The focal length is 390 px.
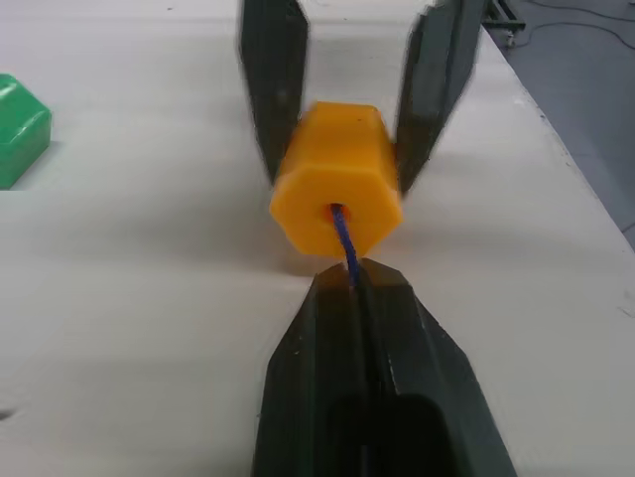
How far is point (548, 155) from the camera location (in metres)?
0.152

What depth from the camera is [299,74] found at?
0.104m

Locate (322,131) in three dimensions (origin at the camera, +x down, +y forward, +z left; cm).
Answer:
(-2.7, 9.9, -0.1)

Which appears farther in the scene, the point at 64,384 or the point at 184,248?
the point at 184,248

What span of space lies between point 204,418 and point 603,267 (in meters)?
0.118

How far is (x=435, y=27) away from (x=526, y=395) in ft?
0.289

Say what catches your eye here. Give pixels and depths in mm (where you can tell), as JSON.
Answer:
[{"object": "yellow-orange block", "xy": [336, 189], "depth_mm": 90}, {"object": "lace", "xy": [345, 244]}]

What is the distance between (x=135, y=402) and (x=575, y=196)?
0.150 meters

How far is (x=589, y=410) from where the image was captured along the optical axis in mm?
87

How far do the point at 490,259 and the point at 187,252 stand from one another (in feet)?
0.297

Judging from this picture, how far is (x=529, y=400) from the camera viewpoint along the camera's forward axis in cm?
8.9

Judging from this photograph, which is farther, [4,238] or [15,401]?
[4,238]

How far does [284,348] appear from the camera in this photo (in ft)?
0.230

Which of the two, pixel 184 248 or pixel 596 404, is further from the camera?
pixel 184 248

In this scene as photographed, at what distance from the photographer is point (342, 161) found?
89mm

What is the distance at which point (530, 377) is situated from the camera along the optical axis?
0.303ft

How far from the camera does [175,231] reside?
0.122 metres

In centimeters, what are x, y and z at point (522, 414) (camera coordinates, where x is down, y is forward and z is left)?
(4.0, 8.7, -4.6)
